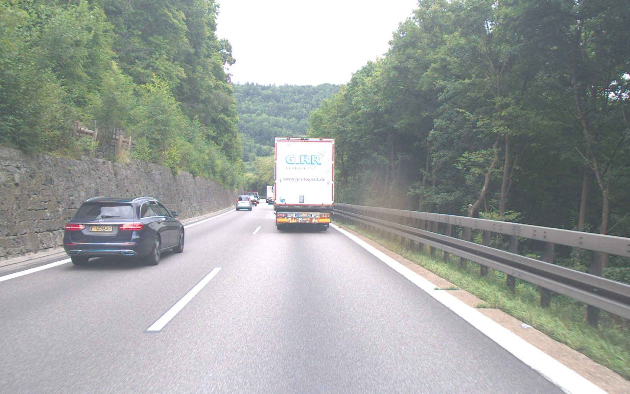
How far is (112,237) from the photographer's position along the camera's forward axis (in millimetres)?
11028

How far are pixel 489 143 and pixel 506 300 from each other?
1674cm

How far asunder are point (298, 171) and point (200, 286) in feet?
46.6

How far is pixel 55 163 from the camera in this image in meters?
17.4

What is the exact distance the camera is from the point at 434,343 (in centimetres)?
635

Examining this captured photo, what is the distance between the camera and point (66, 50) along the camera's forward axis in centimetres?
1535

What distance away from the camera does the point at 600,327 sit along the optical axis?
7.44 meters

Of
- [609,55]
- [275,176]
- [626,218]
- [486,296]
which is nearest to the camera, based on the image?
[486,296]

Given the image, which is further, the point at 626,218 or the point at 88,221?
the point at 626,218

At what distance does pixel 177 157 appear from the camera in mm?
36053

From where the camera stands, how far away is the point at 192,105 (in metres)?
73.1

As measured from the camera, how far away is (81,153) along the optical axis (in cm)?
1986

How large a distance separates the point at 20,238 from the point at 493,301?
11298 mm

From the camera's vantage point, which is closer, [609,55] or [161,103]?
[609,55]

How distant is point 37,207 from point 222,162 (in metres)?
51.3

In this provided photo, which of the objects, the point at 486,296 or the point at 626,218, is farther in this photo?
the point at 626,218

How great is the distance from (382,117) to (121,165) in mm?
20917

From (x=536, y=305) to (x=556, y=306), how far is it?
278 millimetres

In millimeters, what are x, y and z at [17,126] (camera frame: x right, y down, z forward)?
(-7784, -1754, 15274)

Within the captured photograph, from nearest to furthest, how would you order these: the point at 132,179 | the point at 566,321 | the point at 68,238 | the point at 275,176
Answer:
the point at 566,321 → the point at 68,238 → the point at 275,176 → the point at 132,179

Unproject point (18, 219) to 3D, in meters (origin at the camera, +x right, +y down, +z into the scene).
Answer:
(-7.24, 0.53, 14.26)

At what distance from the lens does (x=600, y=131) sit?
64.9 ft

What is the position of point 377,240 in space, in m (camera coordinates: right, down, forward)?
(2.27, 1.51, 21.14)
